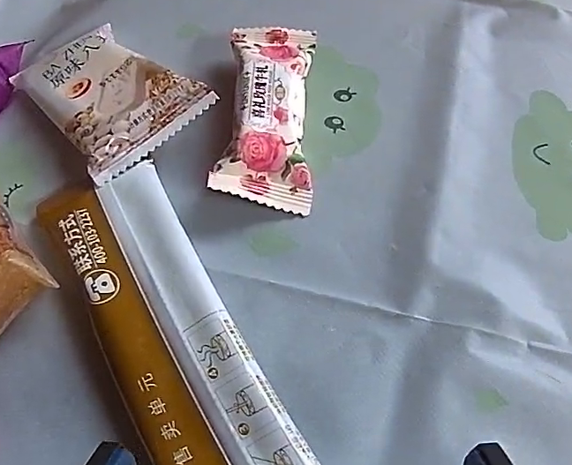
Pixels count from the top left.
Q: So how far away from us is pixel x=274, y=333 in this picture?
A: 155 millimeters
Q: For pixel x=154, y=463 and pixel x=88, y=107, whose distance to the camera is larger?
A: pixel x=88, y=107
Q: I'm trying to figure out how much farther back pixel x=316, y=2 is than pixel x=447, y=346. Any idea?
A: 81 millimeters
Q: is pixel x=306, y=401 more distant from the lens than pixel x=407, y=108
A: no
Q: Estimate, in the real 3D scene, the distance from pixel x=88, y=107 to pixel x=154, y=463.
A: 128 millimeters
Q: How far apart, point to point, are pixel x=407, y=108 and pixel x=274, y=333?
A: 100 millimeters
